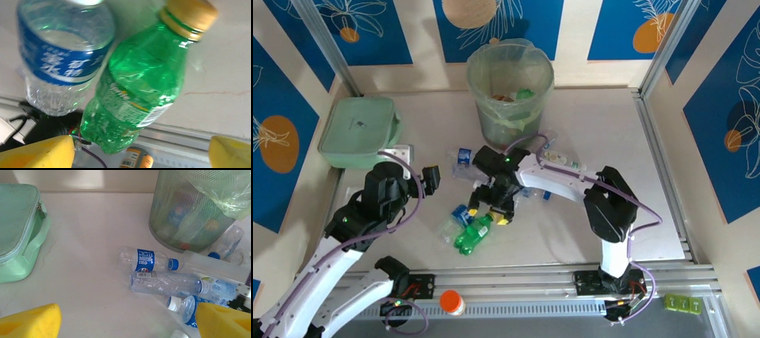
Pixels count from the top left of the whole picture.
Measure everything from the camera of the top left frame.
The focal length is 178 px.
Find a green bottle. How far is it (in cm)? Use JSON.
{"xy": [140, 85], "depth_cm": 11.5}
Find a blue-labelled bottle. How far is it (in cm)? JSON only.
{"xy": [63, 54], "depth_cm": 10.5}
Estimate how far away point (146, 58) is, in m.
0.113
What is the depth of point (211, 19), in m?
0.098
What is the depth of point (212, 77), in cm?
15.3
